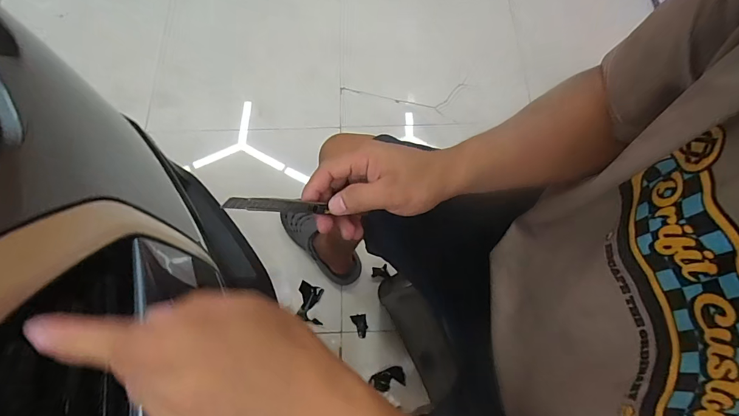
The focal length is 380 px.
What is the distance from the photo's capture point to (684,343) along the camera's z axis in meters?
0.240

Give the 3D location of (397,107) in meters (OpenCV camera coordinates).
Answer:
(0.083, -0.303, 1.141)

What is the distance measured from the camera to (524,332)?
0.382 meters

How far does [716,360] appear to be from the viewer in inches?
8.60

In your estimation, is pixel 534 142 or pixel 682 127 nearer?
pixel 682 127

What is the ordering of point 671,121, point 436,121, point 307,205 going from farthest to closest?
1. point 436,121
2. point 307,205
3. point 671,121

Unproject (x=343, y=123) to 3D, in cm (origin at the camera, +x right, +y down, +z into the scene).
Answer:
(-7.9, -25.8, 115.3)

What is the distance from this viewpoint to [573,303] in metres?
0.329

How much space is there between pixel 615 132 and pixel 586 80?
0.057 metres

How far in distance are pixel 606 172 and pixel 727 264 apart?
9.0 cm

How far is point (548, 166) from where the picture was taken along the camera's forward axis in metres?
0.370

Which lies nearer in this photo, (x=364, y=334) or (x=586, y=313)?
(x=586, y=313)

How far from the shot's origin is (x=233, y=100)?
1.217 meters

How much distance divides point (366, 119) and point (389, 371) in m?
0.704

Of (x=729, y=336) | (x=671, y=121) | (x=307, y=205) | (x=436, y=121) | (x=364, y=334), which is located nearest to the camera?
(x=729, y=336)

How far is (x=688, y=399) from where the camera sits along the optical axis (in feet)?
0.712

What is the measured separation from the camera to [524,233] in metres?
0.405

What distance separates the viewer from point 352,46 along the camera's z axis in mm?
1158

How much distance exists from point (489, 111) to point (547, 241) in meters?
0.888

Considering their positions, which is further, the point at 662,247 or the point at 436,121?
the point at 436,121

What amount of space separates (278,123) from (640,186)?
3.335ft

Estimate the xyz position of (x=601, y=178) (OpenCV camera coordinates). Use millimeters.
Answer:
(174, -22, 284)

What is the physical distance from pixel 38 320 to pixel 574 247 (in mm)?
378
